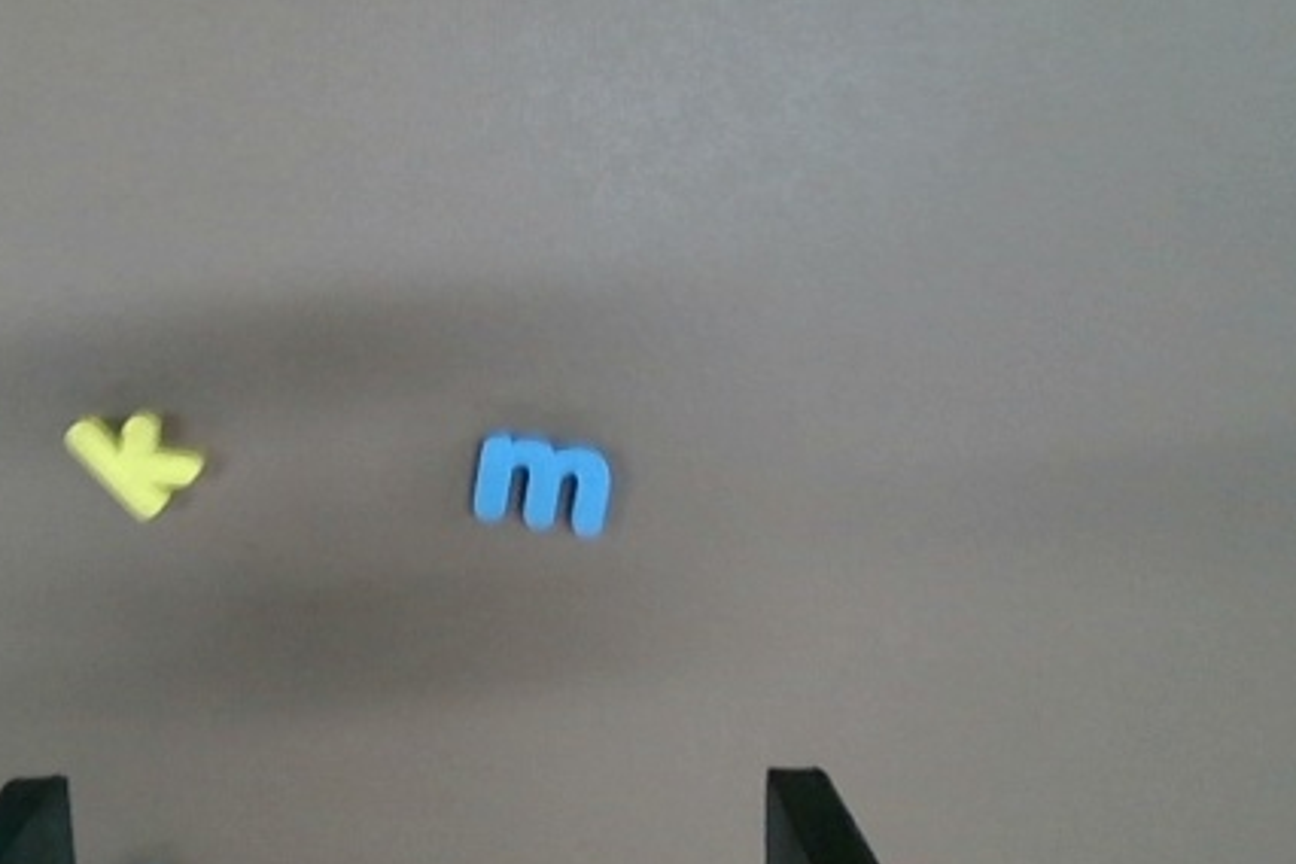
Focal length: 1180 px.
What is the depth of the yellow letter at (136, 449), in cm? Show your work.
True size ≈ 2.2 cm
Edges: (103, 483), (159, 427)
Apparent size = √((159 - 103)² + (483 - 427)²) = 79 px
Depth = focal length · true size / apparent size = 1180 · 2.2 / 79 = 32.9 cm
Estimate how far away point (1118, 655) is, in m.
0.337
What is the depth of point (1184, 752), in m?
0.341
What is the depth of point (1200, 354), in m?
0.325
